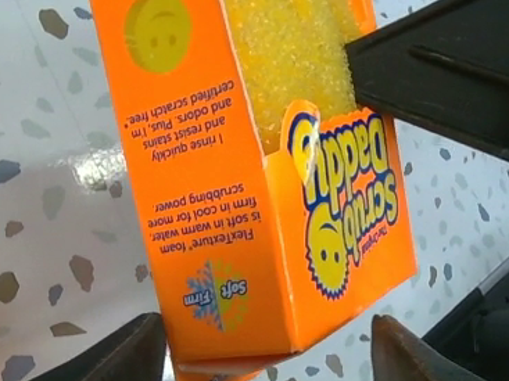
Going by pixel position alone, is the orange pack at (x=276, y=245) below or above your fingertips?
above

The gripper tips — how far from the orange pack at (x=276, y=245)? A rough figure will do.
about 4cm

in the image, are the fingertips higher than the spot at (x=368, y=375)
yes

